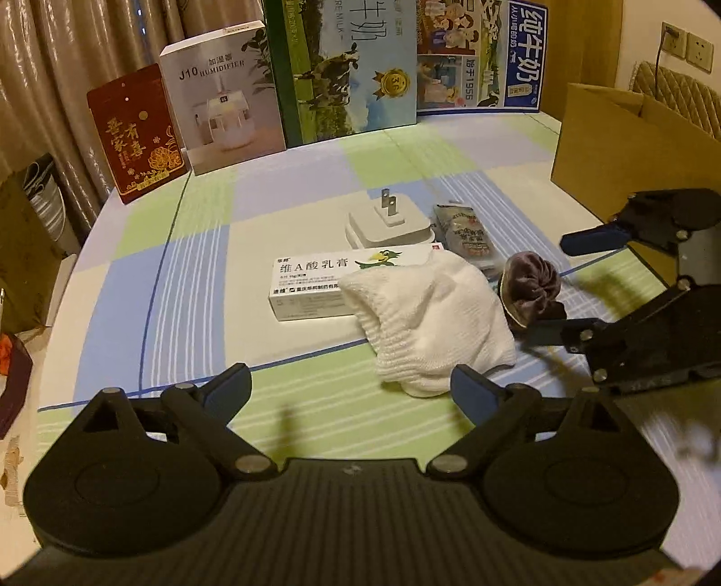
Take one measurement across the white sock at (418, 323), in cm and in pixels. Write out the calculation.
Actual size ≈ 8.5 cm
Endpoints: (370, 344), (495, 292)
Size in the image = √((495 - 370)² + (344 - 292)²) = 135 px
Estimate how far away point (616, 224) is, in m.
0.174
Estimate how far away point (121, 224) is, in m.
0.348
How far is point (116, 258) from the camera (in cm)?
30.4
